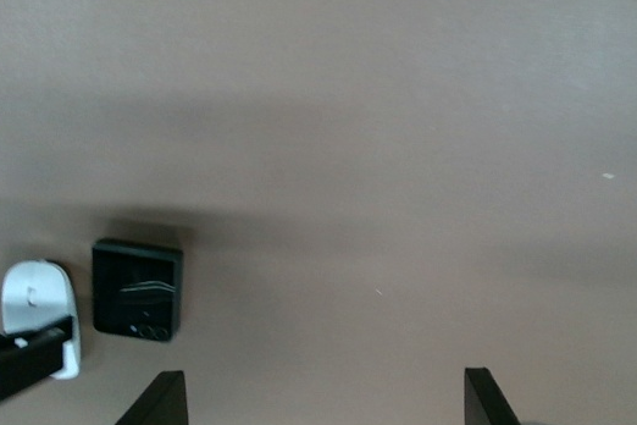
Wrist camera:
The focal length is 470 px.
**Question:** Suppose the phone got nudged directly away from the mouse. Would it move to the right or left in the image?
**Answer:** right

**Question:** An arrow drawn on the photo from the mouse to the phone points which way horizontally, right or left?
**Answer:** right

